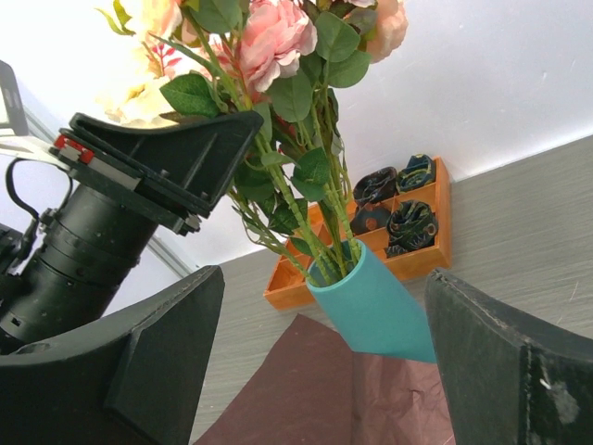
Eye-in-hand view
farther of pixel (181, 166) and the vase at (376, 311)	the vase at (376, 311)
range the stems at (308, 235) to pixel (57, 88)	84.6 cm
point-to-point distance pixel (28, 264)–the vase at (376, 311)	27.5 cm
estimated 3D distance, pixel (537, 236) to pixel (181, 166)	49.3 cm
